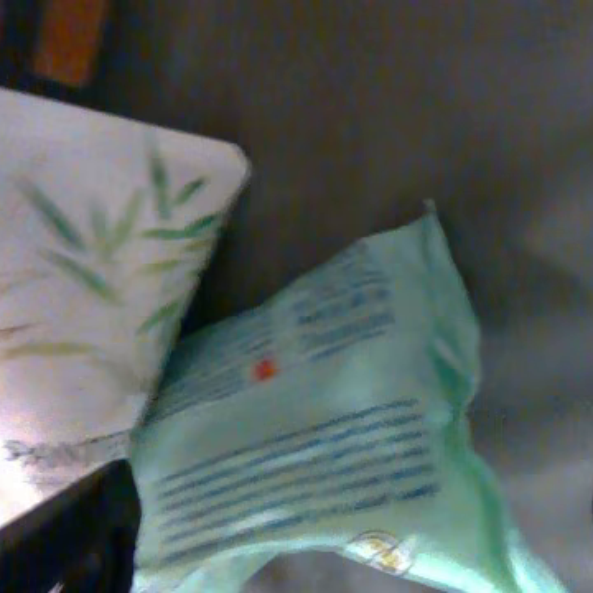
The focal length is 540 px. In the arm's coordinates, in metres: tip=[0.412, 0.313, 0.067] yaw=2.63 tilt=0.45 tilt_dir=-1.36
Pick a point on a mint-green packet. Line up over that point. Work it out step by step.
Mint-green packet: pixel (305, 453)
Where the gripper would land: (416, 414)
Error right in the image ~ -0.014 m
Error up in the image ~ 0.002 m
Image right, in the arm's axes = (cos(yaw), sin(yaw)) = (cos(2.63), sin(2.63)) = (-0.872, 0.490)
Image up, in the arm's axes = (-sin(yaw), cos(yaw)) = (-0.490, -0.872)
Move = error right * image right + error up * image up = -0.014 * (-0.872, 0.490) + 0.002 * (-0.490, -0.872) = (0.011, -0.009) m
Target = tip + move = (0.412, 0.313) + (0.011, -0.009) = (0.423, 0.304) m
Distance to move = sqrt(0.011**2 + (-0.009)**2) = 0.014 m
Already lined up (within 0.02 m)? 0.014 < 0.02, so yes
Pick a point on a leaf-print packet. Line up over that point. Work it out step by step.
Leaf-print packet: pixel (42, 206)
Where the gripper would land: (416, 414)
Error right in the image ~ -0.065 m
Error up in the image ~ 0.049 m
Image right, in the arm's axes = (cos(yaw), sin(yaw)) = (cos(2.63), sin(2.63)) = (-0.872, 0.490)
Image up, in the arm's axes = (-sin(yaw), cos(yaw)) = (-0.490, -0.872)
Move = error right * image right + error up * image up = -0.065 * (-0.872, 0.490) + 0.049 * (-0.490, -0.872) = (0.033, -0.075) m
Target = tip + move = (0.412, 0.313) + (0.033, -0.075) = (0.445, 0.238) m
Distance to move = sqrt(0.033**2 + (-0.075)**2) = 0.082 m
Already lined up (within 0.02 m)? 0.082 >= 0.02, so no
